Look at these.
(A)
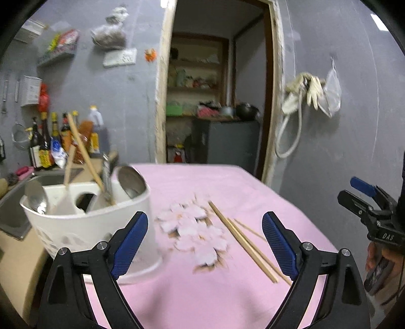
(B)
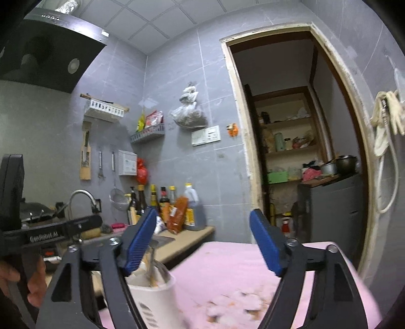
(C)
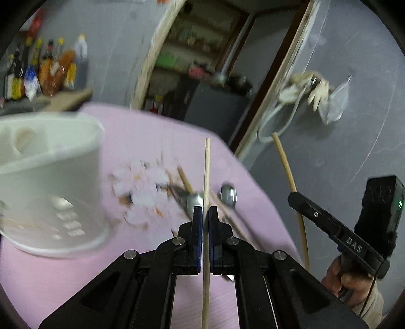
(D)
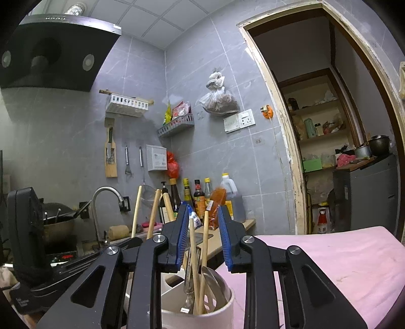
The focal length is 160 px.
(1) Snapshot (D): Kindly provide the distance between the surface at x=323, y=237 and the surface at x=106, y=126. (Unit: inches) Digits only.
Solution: 42.4
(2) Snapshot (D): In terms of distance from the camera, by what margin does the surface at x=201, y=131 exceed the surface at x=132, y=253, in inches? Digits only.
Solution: 33.6
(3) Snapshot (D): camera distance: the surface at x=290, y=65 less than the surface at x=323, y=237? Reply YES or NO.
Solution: NO
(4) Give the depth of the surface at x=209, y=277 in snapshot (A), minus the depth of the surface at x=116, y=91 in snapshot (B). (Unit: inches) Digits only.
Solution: -29.4
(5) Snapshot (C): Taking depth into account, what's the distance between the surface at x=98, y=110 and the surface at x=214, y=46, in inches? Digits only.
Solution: 74.4
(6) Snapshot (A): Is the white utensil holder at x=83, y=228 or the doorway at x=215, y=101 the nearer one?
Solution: white utensil holder
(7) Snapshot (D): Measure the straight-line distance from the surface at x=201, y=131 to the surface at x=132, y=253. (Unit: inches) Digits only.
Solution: 35.4
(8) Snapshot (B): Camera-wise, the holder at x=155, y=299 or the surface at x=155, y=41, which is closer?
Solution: holder at x=155, y=299
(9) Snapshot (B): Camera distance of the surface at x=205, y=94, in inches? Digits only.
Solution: 34.5
